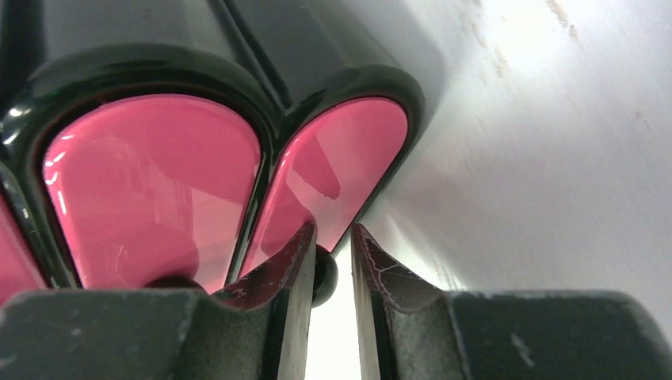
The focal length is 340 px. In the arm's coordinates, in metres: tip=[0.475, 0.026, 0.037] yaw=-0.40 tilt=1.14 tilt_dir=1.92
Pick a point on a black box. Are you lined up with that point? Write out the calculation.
Black box: pixel (119, 32)
Going straight down, the gripper lands at: (330, 229)
Offset right in the image ≈ 0.035 m (measured in the arm's xy plane; from this camera angle, the point appears left of the landing spot)
Offset up in the image ≈ 0.061 m
Image right, in the arm's axes = (cos(yaw), sin(yaw)) = (cos(-0.40), sin(-0.40)) = (0.921, -0.389)
Image up, in the arm's axes = (-sin(yaw), cos(yaw)) = (0.389, 0.921)
Move = offset right × image right + offset up × image up = 0.035 × (0.921, -0.389) + 0.061 × (0.389, 0.921) = (0.056, 0.043) m
New position = tip + move = (0.475, 0.026) + (0.056, 0.043) = (0.531, 0.069) m
Length of the move = √(0.056² + 0.043²) = 0.071 m
Lined up (within 0.02 m)? 0.071 ≥ 0.02, so no
